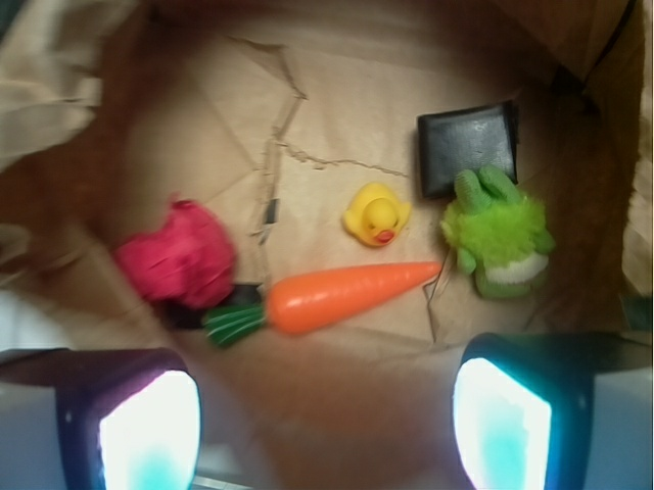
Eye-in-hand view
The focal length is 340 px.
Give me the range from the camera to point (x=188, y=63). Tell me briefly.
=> About 191 millimeters from the camera.
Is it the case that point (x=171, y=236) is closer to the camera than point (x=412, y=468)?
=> Yes
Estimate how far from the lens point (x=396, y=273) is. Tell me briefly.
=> Maybe 187 millimeters.
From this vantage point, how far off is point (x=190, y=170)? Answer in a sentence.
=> Point (x=190, y=170) sits about 192 millimeters away.
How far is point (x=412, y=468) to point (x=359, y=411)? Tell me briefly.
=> Looks like 47 millimeters.
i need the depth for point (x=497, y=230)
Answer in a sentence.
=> It's roughly 162 millimeters from the lens.
